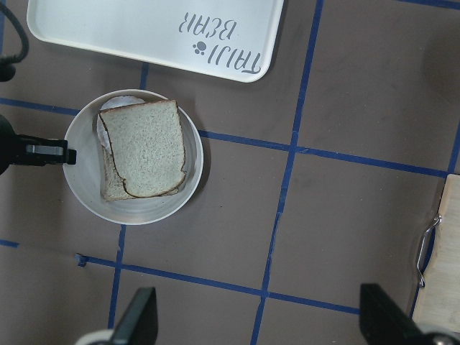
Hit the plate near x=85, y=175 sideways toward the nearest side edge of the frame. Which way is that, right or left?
Left
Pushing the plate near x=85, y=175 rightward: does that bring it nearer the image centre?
Yes
